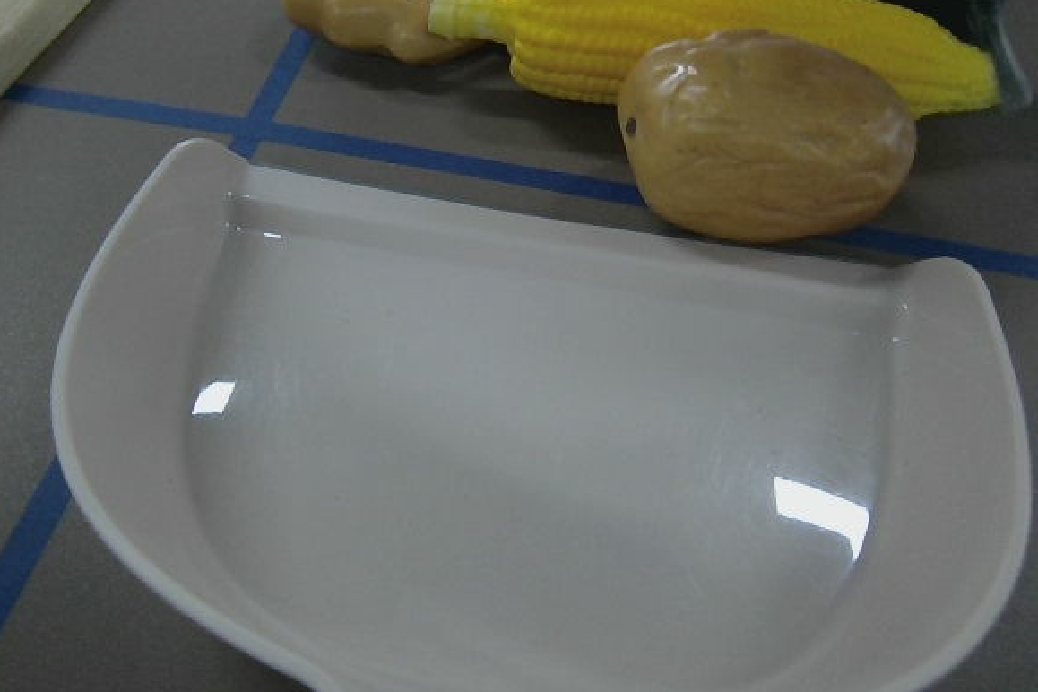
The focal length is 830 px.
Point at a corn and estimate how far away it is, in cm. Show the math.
Position in the image: (585, 15)
Edges: (429, 19), (964, 43)
Span in pixels = sqrt((964 - 429)^2 + (43 - 19)^2) = 536 px
Actual span ≈ 18.3 cm
Depth = focal length * actual span / span in pixels = 830 * 18.3 / 536 = 28.3 cm
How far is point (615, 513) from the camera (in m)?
0.217
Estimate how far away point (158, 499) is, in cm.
21.0
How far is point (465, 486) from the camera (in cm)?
22.1
